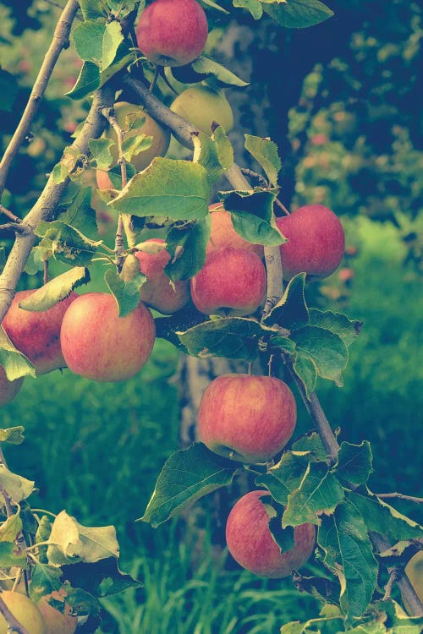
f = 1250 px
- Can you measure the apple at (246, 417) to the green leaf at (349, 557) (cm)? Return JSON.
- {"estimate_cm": 13.4}
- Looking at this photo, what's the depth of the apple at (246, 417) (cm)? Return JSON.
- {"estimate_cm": 95.7}
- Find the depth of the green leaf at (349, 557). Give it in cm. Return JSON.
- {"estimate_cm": 90.2}
